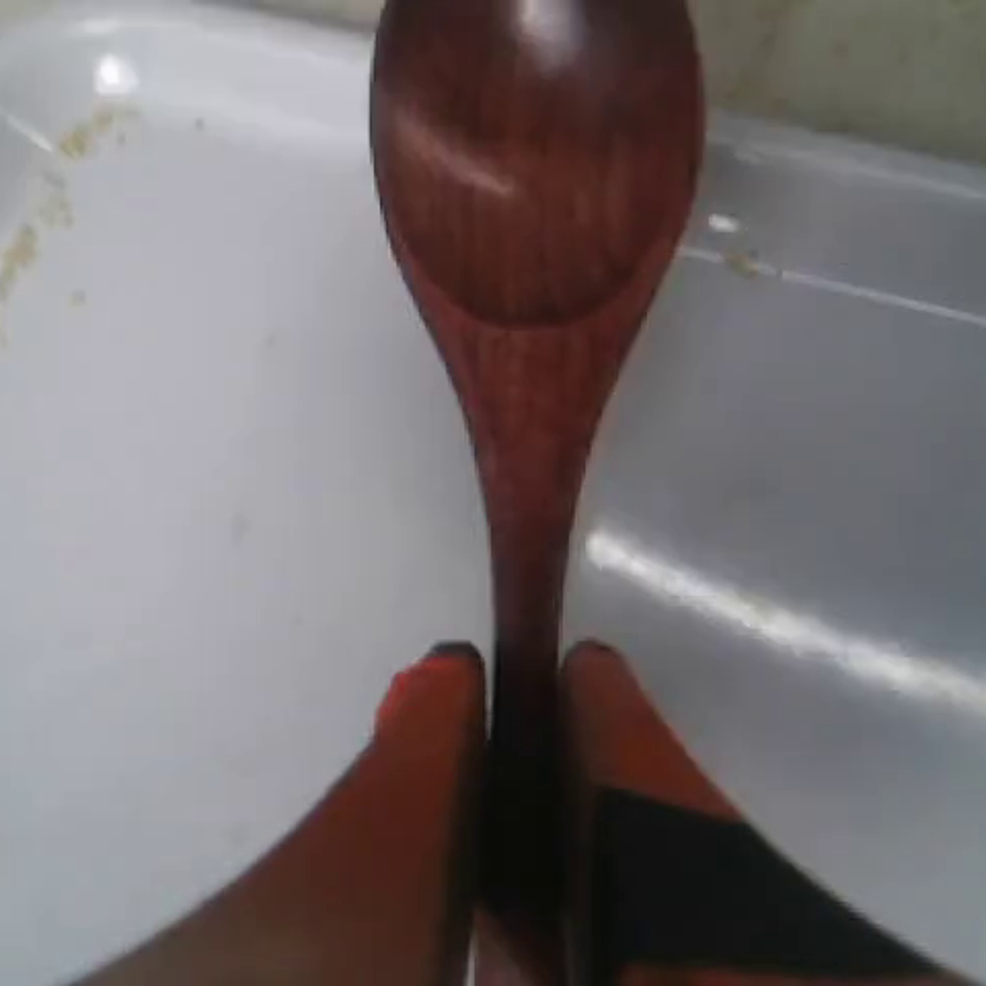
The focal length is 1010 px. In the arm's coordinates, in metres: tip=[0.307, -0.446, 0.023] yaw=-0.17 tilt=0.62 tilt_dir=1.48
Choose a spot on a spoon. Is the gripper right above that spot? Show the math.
Spoon: at (537, 185)
Spot straight below the gripper: (530, 716)
Offset right in the picture ≈ 0.002 m
Offset up in the picture ≈ 0.053 m
Picture right, in the arm's axes = (cos(yaw), sin(yaw)) = (cos(-0.17), sin(-0.17)) = (0.986, -0.169)
Picture up, in the arm's axes = (-sin(yaw), cos(yaw)) = (0.169, 0.986)
Move = offset right × picture right + offset up × picture up = 0.002 × (0.986, -0.169) + 0.053 × (0.169, 0.986) = (0.011, 0.052) m
Goal = tip + move = (0.307, -0.446) + (0.011, 0.052) = (0.318, -0.394) m
Distance to move = √(0.011² + 0.052²) = 0.053 m
Lined up (within 0.02 m)? 0.053 ≥ 0.02, so no
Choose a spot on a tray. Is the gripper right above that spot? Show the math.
Tray: at (171, 514)
Spot straight below the gripper: (530, 716)
Offset right in the picture ≈ -0.056 m
Offset up in the picture ≈ 0.029 m
Picture right, in the arm's axes = (cos(yaw), sin(yaw)) = (cos(-0.17), sin(-0.17)) = (0.986, -0.169)
Picture up, in the arm's axes = (-sin(yaw), cos(yaw)) = (0.169, 0.986)
Move = offset right × picture right + offset up × picture up = -0.056 × (0.986, -0.169) + 0.029 × (0.169, 0.986) = (-0.050, 0.038) m
Goal = tip + move = (0.307, -0.446) + (-0.050, 0.038) = (0.257, -0.408) m
Distance to move = √((-0.050)² + 0.038²) = 0.063 m
Lined up (within 0.02 m)? 0.063 ≥ 0.02, so no
